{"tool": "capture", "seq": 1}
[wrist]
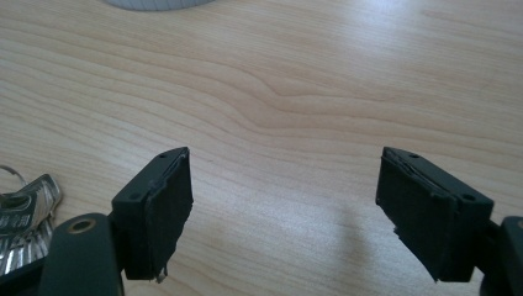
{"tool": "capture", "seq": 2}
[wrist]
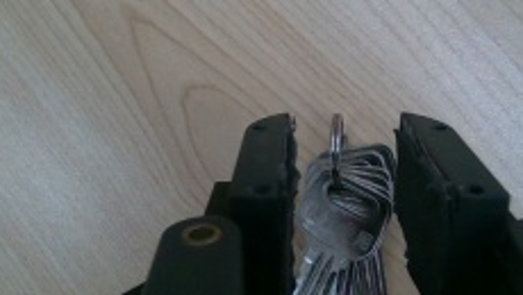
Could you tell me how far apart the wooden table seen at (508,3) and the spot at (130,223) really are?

Approx. 12.9 centimeters

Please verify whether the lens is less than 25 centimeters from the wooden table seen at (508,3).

Yes

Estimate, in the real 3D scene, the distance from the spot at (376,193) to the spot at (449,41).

Approx. 5.0 centimeters

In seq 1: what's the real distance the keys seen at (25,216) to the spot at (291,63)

Approx. 15.8 centimeters

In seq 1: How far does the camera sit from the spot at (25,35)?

Approx. 20.0 centimeters

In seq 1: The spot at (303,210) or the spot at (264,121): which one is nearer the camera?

The spot at (303,210)

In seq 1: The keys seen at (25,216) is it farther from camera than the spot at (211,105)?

No

